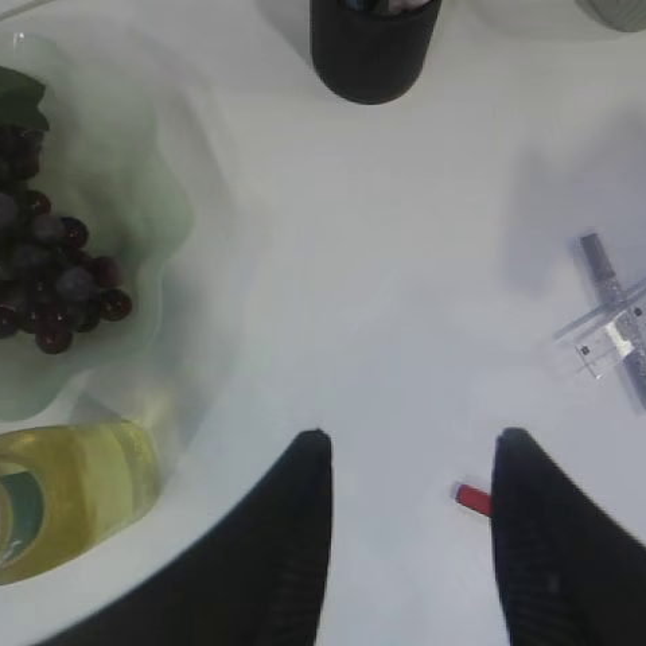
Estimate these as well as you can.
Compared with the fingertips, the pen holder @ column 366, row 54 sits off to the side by 26 mm to the left.
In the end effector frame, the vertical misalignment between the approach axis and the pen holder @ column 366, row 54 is 67 mm up.
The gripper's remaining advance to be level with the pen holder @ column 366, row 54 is 325 mm.
